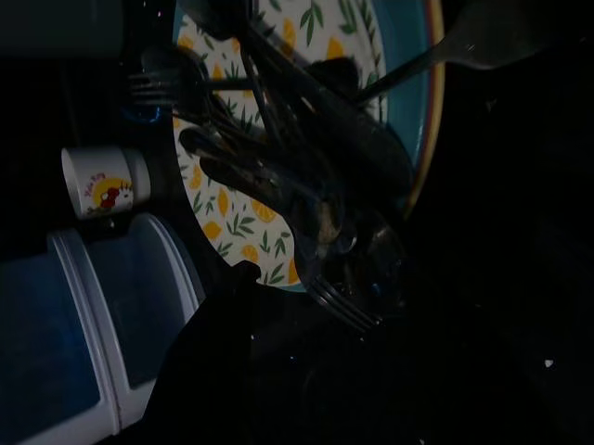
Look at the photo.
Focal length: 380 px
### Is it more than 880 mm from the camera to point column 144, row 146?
no

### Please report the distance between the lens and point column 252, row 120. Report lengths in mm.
224 mm

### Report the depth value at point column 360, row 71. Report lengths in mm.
145 mm

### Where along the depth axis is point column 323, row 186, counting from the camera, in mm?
147 mm

